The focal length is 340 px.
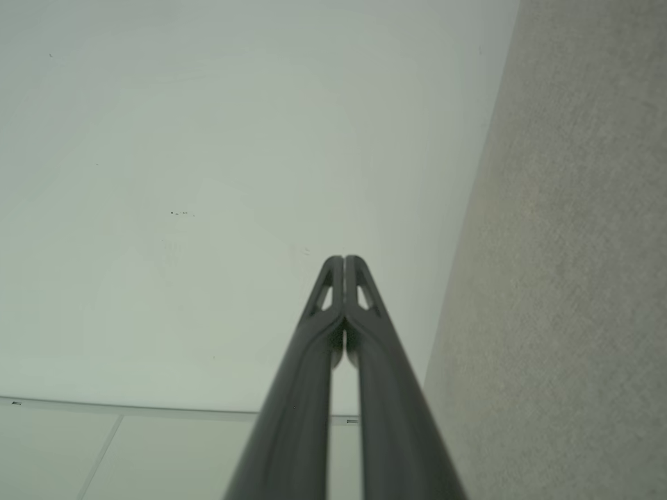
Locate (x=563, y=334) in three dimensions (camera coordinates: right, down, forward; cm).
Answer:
(13.7, 5.0, 19.7)

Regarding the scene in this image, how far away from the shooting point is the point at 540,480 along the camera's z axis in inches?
8.67

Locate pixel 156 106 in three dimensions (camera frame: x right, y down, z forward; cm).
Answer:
(-27.4, -22.3, 52.6)

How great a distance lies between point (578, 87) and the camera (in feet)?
0.599

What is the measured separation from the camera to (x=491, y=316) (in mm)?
293

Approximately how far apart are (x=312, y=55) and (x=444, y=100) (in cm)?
20.7

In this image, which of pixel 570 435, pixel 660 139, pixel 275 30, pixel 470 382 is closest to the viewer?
pixel 660 139

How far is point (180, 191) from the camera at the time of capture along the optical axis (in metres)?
0.587

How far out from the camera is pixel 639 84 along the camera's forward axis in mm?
144

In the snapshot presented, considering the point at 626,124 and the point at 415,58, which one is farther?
the point at 415,58

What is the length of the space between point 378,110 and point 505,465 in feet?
1.543

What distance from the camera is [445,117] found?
1.692 ft

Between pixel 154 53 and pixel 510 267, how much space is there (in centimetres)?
55.4

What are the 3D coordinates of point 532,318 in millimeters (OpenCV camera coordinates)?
(137, 47, 229)

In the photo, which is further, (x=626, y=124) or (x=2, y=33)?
(x=2, y=33)

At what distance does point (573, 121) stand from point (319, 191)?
423mm

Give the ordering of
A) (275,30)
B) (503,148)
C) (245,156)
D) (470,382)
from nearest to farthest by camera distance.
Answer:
(503,148) < (470,382) < (275,30) < (245,156)

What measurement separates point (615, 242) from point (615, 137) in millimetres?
52

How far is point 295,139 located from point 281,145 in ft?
0.082

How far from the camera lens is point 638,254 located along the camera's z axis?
148 mm

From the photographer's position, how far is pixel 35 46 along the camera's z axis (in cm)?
48.9

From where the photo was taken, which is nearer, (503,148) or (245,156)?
(503,148)

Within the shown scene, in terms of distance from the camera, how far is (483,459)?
30.7cm
